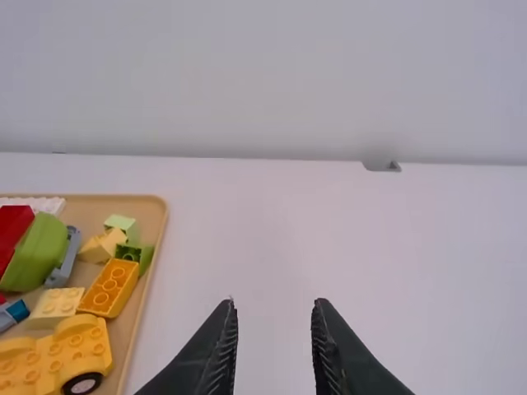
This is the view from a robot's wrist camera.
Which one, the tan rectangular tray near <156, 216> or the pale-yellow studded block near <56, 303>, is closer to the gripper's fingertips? The pale-yellow studded block.
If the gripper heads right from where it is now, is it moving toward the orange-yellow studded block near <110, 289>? Nope.
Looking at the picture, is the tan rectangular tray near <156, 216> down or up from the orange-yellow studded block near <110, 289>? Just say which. Up.
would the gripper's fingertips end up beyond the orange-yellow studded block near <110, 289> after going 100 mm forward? Nope.
